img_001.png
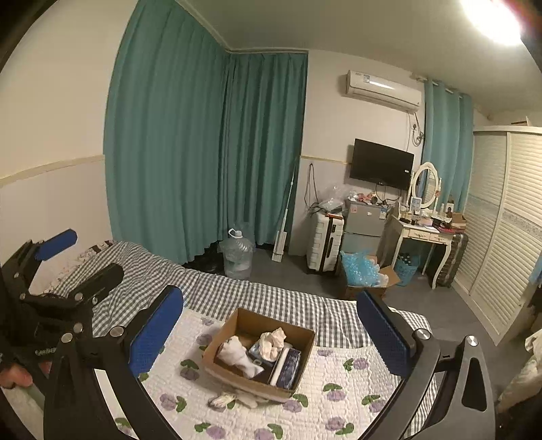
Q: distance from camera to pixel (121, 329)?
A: Approximately 6 centimeters.
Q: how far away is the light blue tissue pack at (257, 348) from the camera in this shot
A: Approximately 46 centimeters.
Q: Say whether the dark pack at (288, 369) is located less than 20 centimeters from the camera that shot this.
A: No.
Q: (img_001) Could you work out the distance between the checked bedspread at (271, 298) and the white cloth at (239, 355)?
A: Approximately 30 centimeters.
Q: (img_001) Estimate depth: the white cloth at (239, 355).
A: Approximately 44 centimeters.
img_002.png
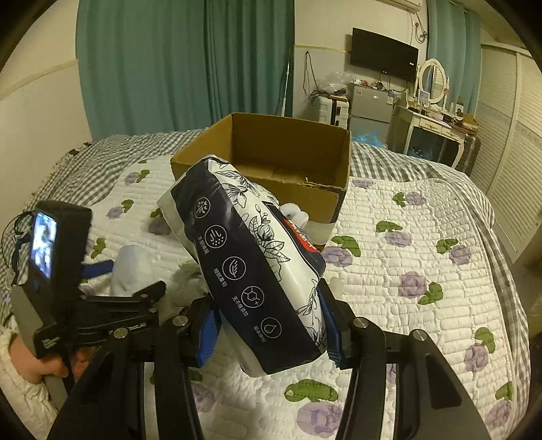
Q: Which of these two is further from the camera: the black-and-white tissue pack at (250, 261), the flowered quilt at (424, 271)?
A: The flowered quilt.
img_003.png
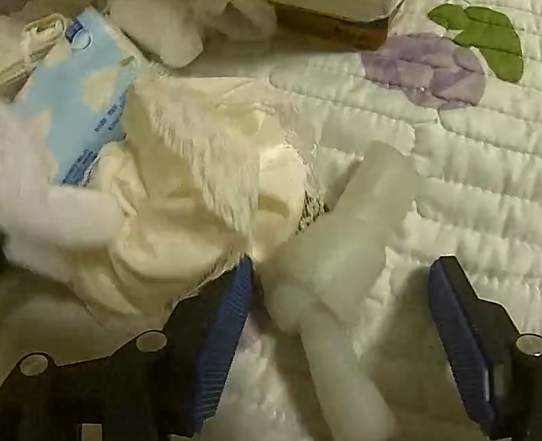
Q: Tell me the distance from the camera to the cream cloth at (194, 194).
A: Approximately 10 centimeters.
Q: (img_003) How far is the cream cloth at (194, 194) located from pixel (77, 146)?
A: Approximately 6 centimeters.
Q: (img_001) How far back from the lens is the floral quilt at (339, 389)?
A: Approximately 40 centimeters.
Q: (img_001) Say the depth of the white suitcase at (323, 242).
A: Approximately 196 centimeters.
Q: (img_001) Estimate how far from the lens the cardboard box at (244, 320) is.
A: Approximately 54 centimeters.
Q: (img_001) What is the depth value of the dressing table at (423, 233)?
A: Approximately 171 centimeters.
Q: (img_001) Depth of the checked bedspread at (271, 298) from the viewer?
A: Approximately 72 centimeters.
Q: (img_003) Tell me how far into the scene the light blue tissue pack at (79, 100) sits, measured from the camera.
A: Approximately 13 centimeters.
